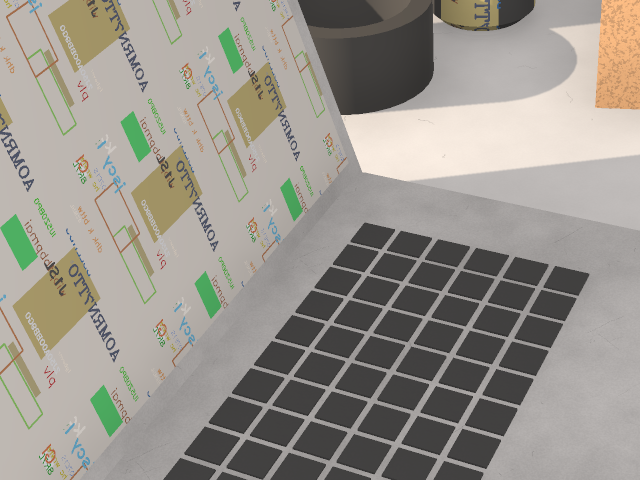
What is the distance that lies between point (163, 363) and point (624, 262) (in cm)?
21.4

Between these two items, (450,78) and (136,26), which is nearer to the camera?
(136,26)

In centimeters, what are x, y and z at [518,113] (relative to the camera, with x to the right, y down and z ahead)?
(11.0, -7.0, 73.9)

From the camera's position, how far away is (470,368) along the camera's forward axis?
0.551 m

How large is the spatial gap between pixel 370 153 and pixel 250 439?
23.3 centimetres

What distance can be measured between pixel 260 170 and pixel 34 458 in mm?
183

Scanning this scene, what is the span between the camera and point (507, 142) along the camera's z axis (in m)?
0.716

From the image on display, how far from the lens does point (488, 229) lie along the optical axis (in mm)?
631

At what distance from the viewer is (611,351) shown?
1.821 ft

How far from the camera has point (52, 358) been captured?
0.494 metres

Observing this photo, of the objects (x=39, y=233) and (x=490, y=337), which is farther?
(x=490, y=337)

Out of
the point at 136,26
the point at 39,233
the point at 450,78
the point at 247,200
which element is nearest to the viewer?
the point at 39,233

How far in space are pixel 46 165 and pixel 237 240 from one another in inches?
4.67

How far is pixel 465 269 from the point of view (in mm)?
607

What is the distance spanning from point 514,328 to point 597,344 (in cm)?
3.6

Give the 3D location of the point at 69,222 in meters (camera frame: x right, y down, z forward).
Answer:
(-0.095, -0.007, 0.505)

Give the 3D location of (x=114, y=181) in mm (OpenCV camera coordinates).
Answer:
(-81, -23, 526)

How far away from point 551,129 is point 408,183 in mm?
103

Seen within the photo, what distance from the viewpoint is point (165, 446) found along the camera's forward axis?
527 millimetres

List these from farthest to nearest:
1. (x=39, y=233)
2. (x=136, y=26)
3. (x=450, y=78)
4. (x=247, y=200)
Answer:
1. (x=450, y=78)
2. (x=247, y=200)
3. (x=136, y=26)
4. (x=39, y=233)

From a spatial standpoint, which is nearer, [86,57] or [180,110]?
[86,57]

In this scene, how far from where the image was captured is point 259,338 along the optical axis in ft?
1.893

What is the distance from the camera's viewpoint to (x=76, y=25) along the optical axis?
1.682 feet
